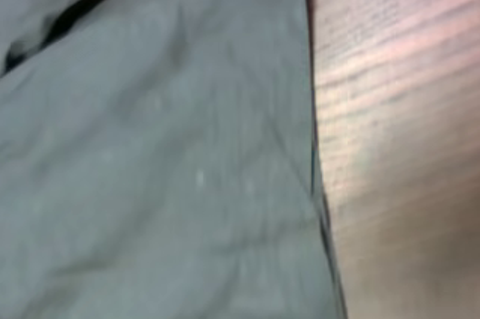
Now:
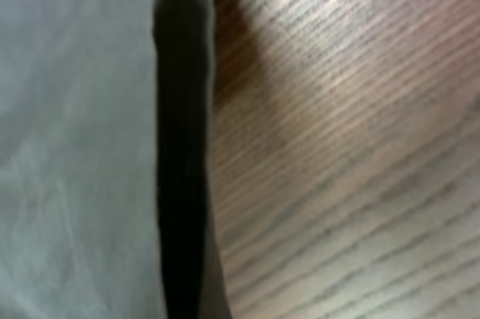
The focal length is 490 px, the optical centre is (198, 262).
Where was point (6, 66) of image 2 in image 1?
[236, 215]
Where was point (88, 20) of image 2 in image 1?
[304, 208]
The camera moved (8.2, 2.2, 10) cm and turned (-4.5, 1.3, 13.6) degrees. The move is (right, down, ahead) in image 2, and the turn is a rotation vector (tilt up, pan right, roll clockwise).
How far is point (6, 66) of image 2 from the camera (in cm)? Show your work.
In image 1: (236, 215)
Lens distortion: small
Without the rotation = (236, 215) rotated by (4.5, -1.3, -13.6) degrees = (208, 170)
Disparity in x = 208 - 6 = 202 px
Pixels from centre = 208 - 198 = 10 px
Depth = (focal length * move right - pixels from centre * move ahead) / disparity = (490 * 8.2 - 10 * 10) / 202 = (4018 - 100) / 202 = 3918 / 202 = 19.4 cm
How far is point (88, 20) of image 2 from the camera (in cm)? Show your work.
In image 1: (304, 208)
Lens distortion: small
Without the rotation = (304, 208) rotated by (4.5, -1.3, -13.6) degrees = (274, 147)
Disparity in x = 274 - 88 = 186 px
Pixels from centre = 274 - 198 = 76 px
Depth = (focal length * move right - pixels from centre * move ahead) / disparity = (490 * 8.2 - 76 * 10) / 186 = (4018 - 760) / 186 = 3258 / 186 = 17.5 cm
